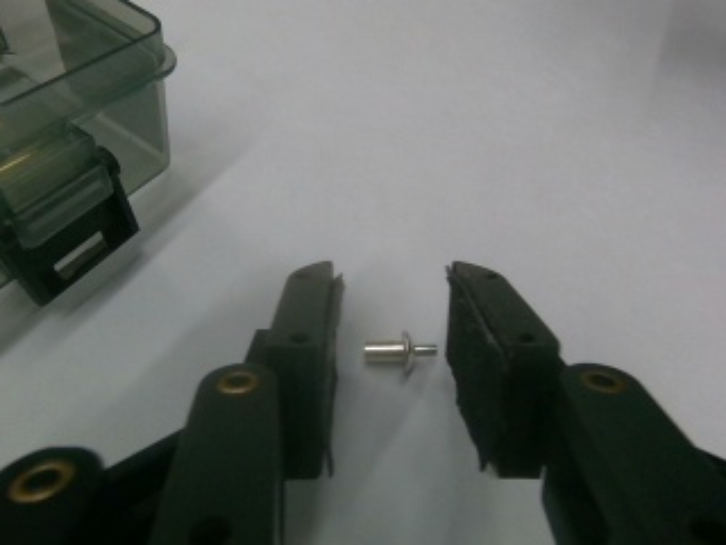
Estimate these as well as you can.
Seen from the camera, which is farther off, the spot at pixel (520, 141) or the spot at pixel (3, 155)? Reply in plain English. Of the two, the spot at pixel (520, 141) and the spot at pixel (3, 155), the farther is the spot at pixel (520, 141).
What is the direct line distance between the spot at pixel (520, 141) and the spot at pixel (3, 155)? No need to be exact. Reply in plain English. The distance from the spot at pixel (520, 141) to the spot at pixel (3, 155) is 6 inches.
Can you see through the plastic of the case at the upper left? Yes, its plastic is see-through.
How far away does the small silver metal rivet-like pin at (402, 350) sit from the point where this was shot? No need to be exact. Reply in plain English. The small silver metal rivet-like pin at (402, 350) has a depth from the camera of 4 inches.
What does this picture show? A small silver metal pin lies on a pale surface between two dark gripper jaws, with part of a clear greenish plastic case at the upper left.
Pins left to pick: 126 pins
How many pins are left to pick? 126 pins
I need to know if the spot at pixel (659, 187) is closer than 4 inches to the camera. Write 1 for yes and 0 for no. 0
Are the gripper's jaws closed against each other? No, there is an open gap between them.
